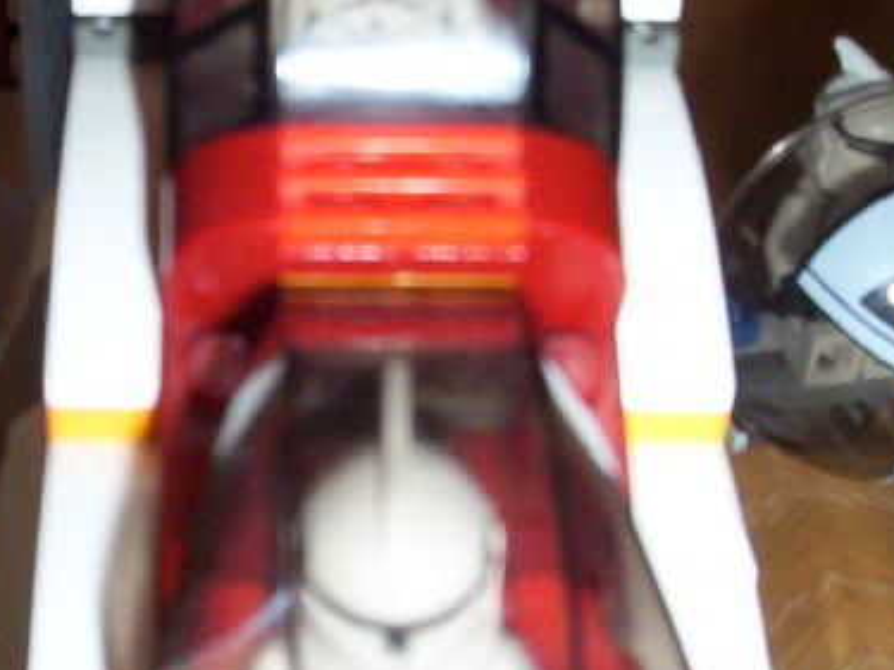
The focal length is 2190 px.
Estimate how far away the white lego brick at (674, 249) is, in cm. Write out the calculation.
Endpoints: (671, 33), (669, 414)
True size ≈ 2.9 cm
Size in the image = sqrt((671 - 669)^2 + (414 - 33)^2) = 381 px
Depth = focal length * true size / size in the image = 2190 * 2.9 / 381 = 16.7 cm
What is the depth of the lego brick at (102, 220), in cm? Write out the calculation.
Endpoints: (102, 20), (100, 414)
True size ≈ 2.9 cm
Size in the image = sqrt((102 - 100)^2 + (414 - 20)^2) = 394 px
Depth = focal length * true size / size in the image = 2190 * 2.9 / 394 = 16.1 cm
